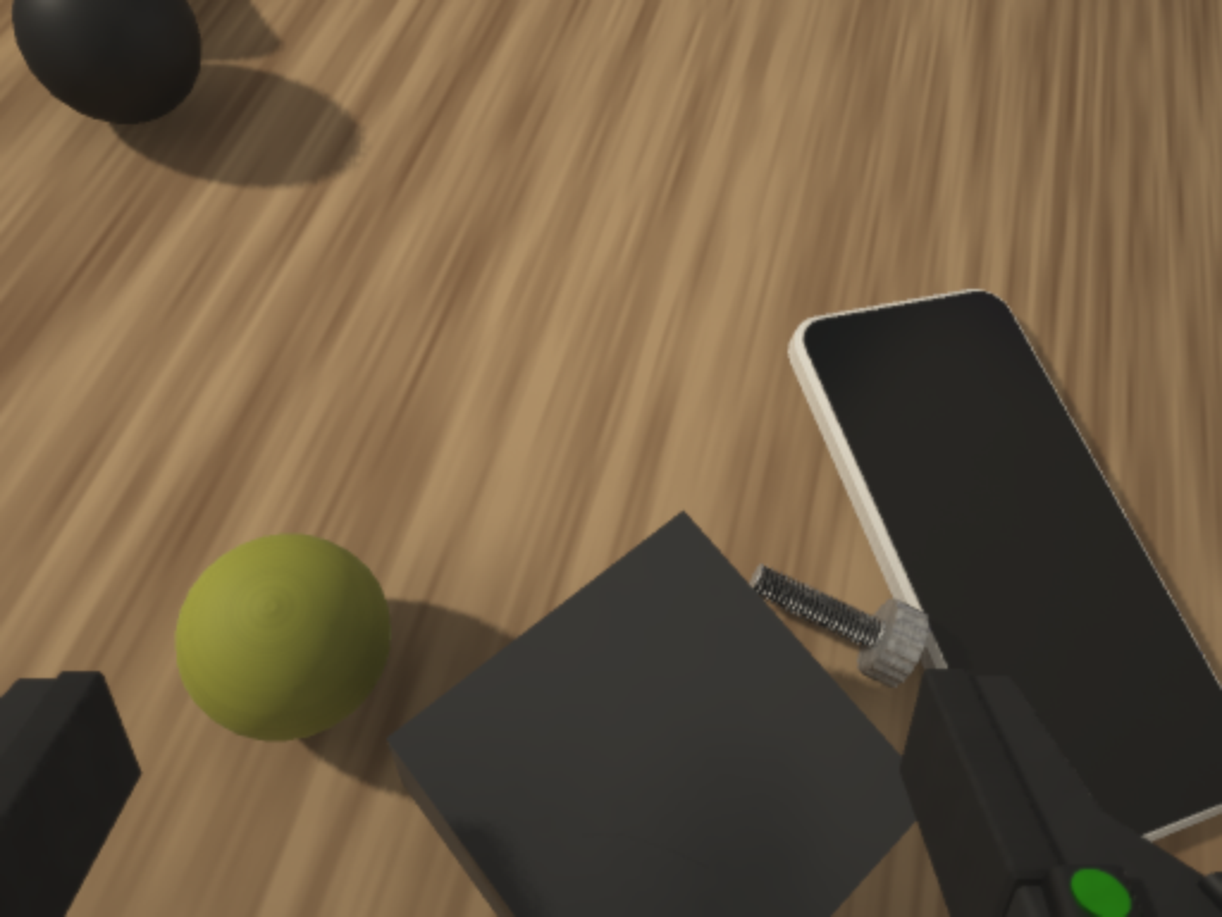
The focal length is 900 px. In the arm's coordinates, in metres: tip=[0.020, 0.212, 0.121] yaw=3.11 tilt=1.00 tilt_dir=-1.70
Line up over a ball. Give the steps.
Ball: pixel (282, 636)
Going straight down, the gripper lands at: (502, 758)
Gap right in the picture ≈ -0.039 m
Gap up in the picture ≈ 0.023 m
Picture right, in the arm's axes = (cos(yaw), sin(yaw)) = (cos(3.11), sin(3.11)) = (-1.000, 0.032)
Picture up, in the arm's axes = (-sin(yaw), cos(yaw)) = (-0.032, -1.000)
Move = gap right × picture right + gap up × picture up = -0.039 × (-1.000, 0.032) + 0.023 × (-0.032, -1.000) = (0.038, -0.024) m
New position = tip + move = (0.020, 0.212) + (0.038, -0.024) = (0.058, 0.188) m
Length of the move = √(0.038² + (-0.024)²) = 0.045 m
Lined up before the move (within 0.02 m)? 0.045 ≥ 0.02, so no
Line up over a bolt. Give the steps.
Bolt: pixel (877, 634)
Going straight down, the gripper lands at: (502, 758)
Gap right in the picture ≈ 0.087 m
Gap up in the picture ≈ 0.036 m
Picture right, in the arm's axes = (cos(yaw), sin(yaw)) = (cos(3.11), sin(3.11)) = (-1.000, 0.032)
Picture up, in the arm's axes = (-sin(yaw), cos(yaw)) = (-0.032, -1.000)
Move = gap right × picture right + gap up × picture up = 0.087 × (-1.000, 0.032) + 0.036 × (-0.032, -1.000) = (-0.088, -0.033) m
New position = tip + move = (0.020, 0.212) + (-0.088, -0.033) = (-0.068, 0.179) m
Length of the move = √((-0.088)² + (-0.033)²) = 0.094 m
Lined up before the move (within 0.02 m)? 0.094 ≥ 0.02, so no
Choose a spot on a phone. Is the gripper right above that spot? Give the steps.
Phone: pixel (1015, 543)
Going straight down, the gripper lands at: (502, 758)
Gap right in the picture ≈ 0.129 m
Gap up in the picture ≈ 0.062 m
Picture right, in the arm's axes = (cos(yaw), sin(yaw)) = (cos(3.11), sin(3.11)) = (-1.000, 0.032)
Picture up, in the arm's axes = (-sin(yaw), cos(yaw)) = (-0.032, -1.000)
Move = gap right × picture right + gap up × picture up = 0.129 × (-1.000, 0.032) + 0.062 × (-0.032, -1.000) = (-0.131, -0.058) m
New position = tip + move = (0.020, 0.212) + (-0.131, -0.058) = (-0.111, 0.154) m
Length of the move = √((-0.131)² + (-0.058)²) = 0.143 m
Lined up (within 0.02 m)? 0.143 ≥ 0.02, so no
